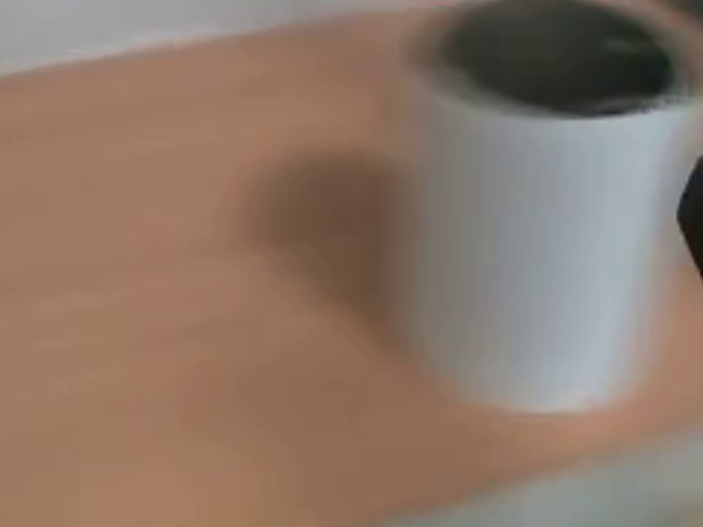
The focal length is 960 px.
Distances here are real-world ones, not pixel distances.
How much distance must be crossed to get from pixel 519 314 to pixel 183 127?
1.285 feet

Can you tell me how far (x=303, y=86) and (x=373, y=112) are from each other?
0.076 m

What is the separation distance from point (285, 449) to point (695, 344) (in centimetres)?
27.4

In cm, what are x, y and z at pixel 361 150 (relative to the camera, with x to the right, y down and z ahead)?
(0.6, -9.3, 78.7)

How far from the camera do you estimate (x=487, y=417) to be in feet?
1.895

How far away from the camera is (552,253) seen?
0.507 metres

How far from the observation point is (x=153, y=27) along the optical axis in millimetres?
964

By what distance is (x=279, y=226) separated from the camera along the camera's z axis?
708mm

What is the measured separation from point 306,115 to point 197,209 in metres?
0.160

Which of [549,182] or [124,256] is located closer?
[549,182]

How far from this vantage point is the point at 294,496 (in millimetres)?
527

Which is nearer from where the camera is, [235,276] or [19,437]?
[19,437]

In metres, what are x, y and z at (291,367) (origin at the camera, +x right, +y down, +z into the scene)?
(-0.039, 0.064, 0.599)

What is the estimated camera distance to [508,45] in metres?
0.523

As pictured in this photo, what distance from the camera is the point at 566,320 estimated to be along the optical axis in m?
0.545

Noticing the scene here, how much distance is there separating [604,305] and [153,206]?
1.137 feet

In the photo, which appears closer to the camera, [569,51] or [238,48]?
[569,51]

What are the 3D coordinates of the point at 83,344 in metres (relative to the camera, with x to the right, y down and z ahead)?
(-0.174, 0.052, 0.607)

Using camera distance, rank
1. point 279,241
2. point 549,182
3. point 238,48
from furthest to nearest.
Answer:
point 238,48 > point 279,241 > point 549,182

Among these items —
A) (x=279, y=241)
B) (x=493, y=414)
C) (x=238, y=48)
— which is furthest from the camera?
(x=238, y=48)

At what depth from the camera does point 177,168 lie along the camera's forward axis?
0.762m

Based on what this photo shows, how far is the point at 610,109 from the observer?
48.0 cm

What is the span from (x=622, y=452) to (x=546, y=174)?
0.599ft
